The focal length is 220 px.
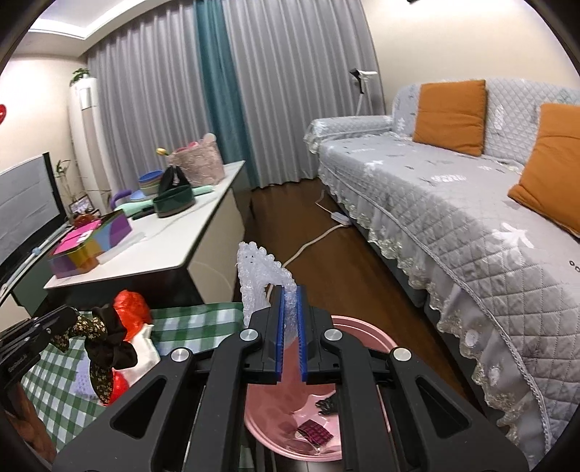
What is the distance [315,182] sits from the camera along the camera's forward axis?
208.4 centimetres

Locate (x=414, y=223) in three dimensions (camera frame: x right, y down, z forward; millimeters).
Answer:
(323, -38, 513)

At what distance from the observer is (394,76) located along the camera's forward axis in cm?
143.3

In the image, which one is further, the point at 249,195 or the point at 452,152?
the point at 249,195

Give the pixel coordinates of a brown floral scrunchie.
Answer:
(100, 345)

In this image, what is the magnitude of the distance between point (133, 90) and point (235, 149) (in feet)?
4.52

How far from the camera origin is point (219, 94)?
1.64 metres

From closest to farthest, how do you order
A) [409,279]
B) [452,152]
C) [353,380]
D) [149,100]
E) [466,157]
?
[353,380]
[409,279]
[466,157]
[452,152]
[149,100]

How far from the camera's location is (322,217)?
54.50 inches

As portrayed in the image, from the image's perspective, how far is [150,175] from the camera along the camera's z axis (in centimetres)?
80.6

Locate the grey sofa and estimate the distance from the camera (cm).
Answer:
(453, 218), 36.1 cm

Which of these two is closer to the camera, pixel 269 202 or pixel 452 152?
pixel 452 152

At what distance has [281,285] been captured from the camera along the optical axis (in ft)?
0.38

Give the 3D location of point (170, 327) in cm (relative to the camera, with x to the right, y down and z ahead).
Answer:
(-22.2, 16.6, 34.9)

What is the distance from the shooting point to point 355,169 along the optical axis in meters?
0.88

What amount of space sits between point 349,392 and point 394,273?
29.20 inches

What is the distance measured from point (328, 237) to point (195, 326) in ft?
2.97

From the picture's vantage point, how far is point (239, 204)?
983 mm

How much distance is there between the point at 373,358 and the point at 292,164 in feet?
7.19

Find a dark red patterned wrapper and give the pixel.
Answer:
[316, 432]
